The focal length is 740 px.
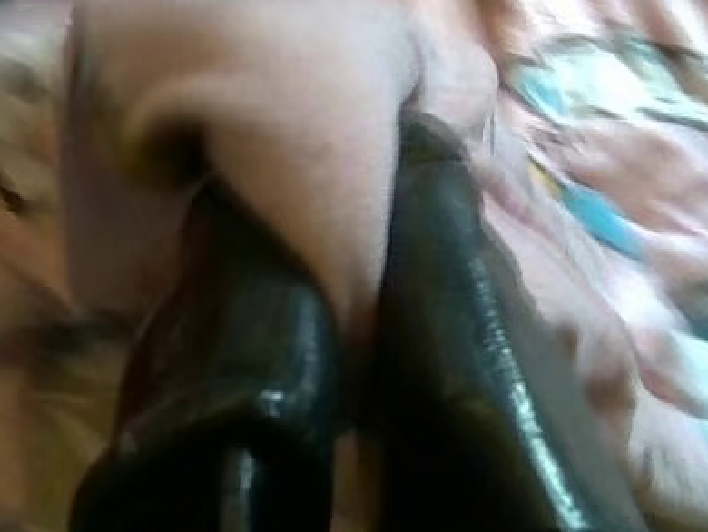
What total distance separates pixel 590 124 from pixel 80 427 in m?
0.381

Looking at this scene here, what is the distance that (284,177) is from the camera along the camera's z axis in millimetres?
60

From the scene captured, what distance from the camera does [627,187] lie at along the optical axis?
1.558 feet

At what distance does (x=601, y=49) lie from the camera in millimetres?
605

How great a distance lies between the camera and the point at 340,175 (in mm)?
60

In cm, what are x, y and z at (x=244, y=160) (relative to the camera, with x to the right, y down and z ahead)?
(-1.0, -0.9, 6.1)

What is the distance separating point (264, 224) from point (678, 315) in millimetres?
411

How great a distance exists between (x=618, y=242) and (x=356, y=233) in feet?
1.360

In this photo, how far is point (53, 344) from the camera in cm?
38.9

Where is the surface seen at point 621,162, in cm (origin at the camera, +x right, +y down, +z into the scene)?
(17.4, -6.8, 48.5)

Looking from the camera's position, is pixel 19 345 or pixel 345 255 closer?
pixel 345 255

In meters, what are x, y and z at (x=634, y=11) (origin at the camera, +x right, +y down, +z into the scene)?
(0.244, -0.223, 0.645)

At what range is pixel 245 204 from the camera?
0.061 metres

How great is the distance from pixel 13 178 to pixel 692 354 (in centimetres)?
37.3

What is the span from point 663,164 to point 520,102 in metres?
0.112

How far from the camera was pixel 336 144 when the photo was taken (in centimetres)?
6.1

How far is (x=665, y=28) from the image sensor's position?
2.063 ft

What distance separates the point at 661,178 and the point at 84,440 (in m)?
0.388

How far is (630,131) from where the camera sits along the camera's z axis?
50.1 cm

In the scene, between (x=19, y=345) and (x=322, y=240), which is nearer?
(x=322, y=240)
